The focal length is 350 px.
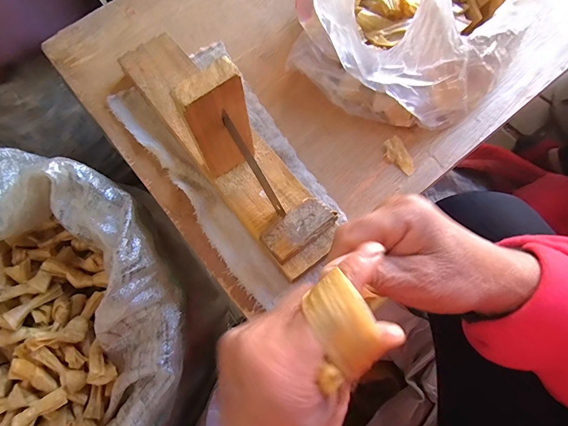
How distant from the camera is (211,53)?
0.367 meters

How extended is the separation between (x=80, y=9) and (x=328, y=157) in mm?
470

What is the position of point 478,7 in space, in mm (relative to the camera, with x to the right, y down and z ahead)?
(181, -193, 350)

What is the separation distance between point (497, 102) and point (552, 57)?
8.6 centimetres

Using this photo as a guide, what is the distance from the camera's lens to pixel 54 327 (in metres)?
0.333

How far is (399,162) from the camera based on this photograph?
0.333m

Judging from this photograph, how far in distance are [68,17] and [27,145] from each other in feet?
0.747

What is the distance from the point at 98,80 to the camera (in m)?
0.358

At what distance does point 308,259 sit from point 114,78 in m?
0.281

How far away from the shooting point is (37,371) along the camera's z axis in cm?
30.6

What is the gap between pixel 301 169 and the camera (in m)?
0.324

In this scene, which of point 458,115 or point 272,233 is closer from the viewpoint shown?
point 272,233

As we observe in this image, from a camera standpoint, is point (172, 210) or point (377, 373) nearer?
point (172, 210)

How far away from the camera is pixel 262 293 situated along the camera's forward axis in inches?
11.11

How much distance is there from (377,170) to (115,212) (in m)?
0.248

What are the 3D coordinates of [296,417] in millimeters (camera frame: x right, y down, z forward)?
(5, 91, 158)

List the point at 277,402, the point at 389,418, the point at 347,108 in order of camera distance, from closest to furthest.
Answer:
the point at 277,402
the point at 347,108
the point at 389,418

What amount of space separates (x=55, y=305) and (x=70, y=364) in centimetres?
6.1

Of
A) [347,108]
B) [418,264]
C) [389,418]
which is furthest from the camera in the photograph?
[389,418]

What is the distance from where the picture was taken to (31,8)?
0.456 metres

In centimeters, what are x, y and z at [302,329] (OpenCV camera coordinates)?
(0.8, 5.4, 16.6)

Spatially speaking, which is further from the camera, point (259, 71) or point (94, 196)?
point (259, 71)

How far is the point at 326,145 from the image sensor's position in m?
0.341
